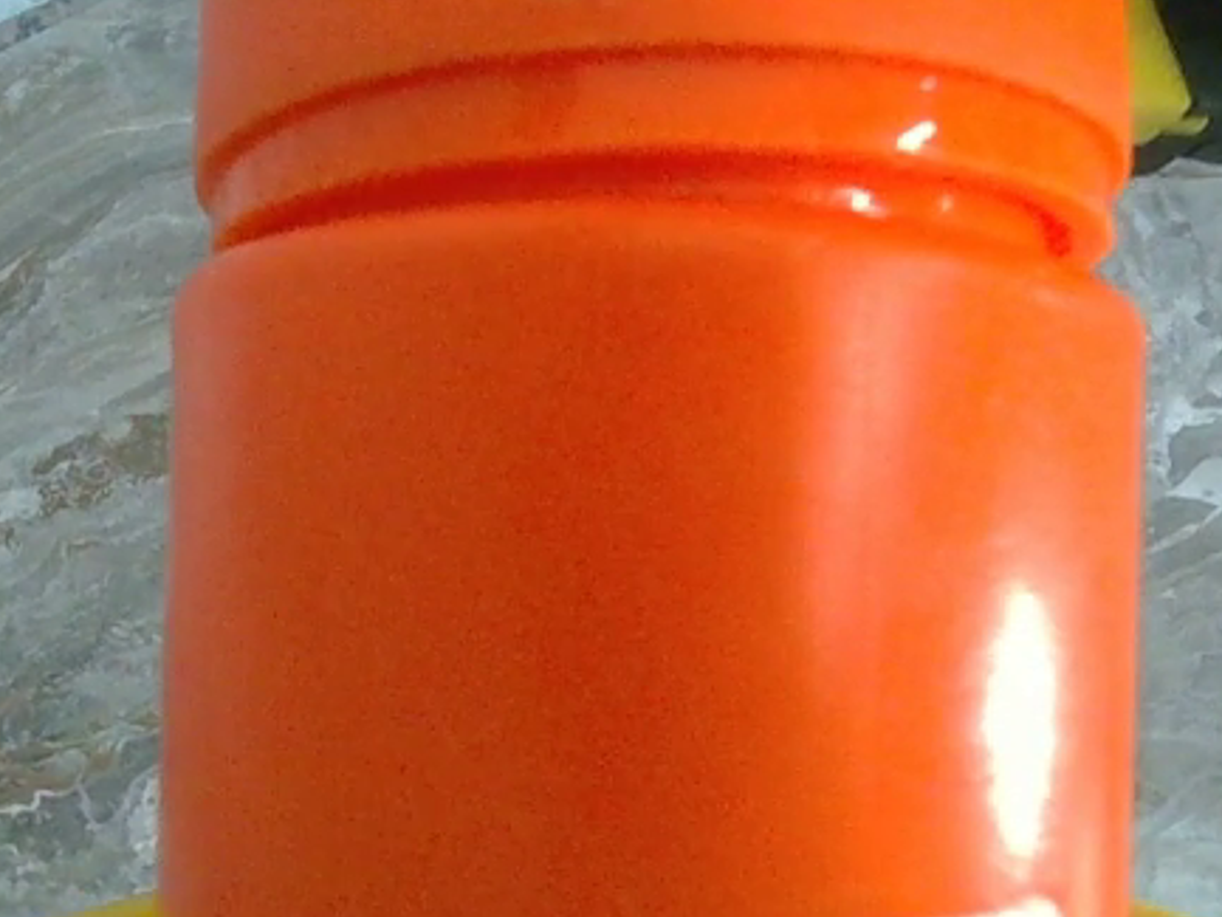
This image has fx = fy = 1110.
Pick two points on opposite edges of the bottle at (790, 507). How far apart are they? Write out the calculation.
True span ≈ 5.1 cm
Endpoints: (174, 496), (1139, 514)
Span in the image = √((1139 − 174)² + (514 − 496)²) = 965 px
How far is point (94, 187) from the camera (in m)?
0.42
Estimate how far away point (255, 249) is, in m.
0.05
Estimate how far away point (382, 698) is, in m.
0.05
